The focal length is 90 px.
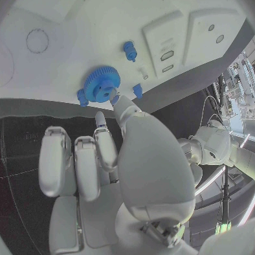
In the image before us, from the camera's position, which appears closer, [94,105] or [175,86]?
[94,105]

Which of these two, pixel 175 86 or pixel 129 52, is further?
pixel 175 86

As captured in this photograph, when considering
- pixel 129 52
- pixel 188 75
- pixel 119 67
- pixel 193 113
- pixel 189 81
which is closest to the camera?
pixel 129 52

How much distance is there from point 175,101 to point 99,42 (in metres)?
0.597

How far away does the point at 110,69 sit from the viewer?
11.3cm

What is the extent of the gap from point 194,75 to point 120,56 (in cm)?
28.5

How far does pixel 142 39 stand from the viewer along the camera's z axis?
0.089 metres

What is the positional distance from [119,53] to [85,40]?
4.8 cm

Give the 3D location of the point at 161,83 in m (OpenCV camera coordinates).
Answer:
(0.098, -0.101, 0.231)

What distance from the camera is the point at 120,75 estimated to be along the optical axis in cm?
14.7

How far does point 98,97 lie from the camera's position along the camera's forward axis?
12.5 centimetres

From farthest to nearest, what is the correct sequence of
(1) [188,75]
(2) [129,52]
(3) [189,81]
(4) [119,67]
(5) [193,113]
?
(5) [193,113]
(3) [189,81]
(1) [188,75]
(4) [119,67]
(2) [129,52]

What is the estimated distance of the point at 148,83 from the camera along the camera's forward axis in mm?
210

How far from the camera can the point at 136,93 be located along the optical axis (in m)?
0.197

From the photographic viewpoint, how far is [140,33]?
0.263ft

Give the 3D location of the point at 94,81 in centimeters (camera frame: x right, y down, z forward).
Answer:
(-4.6, -5.1, 11.1)

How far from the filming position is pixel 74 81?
0.362ft

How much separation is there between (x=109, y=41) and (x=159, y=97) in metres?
0.317

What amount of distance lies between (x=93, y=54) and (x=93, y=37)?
2.1 cm

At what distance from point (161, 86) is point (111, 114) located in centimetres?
20.8

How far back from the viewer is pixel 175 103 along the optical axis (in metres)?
0.585

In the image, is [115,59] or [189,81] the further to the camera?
[189,81]

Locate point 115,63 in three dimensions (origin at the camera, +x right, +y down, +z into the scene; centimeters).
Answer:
(-1.7, -7.5, 11.5)
